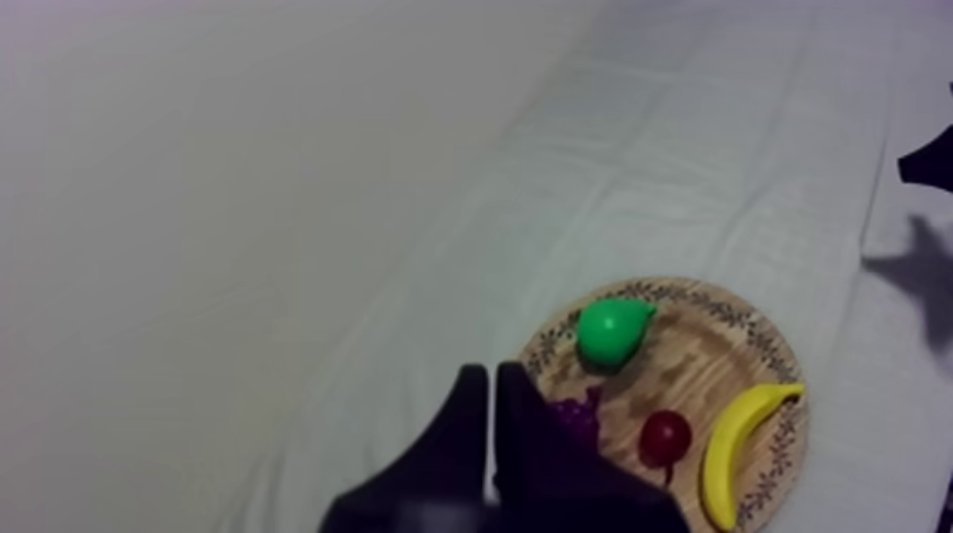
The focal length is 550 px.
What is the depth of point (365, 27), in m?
0.619
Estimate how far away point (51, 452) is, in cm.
45.1
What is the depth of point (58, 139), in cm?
40.3
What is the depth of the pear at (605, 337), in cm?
56.4
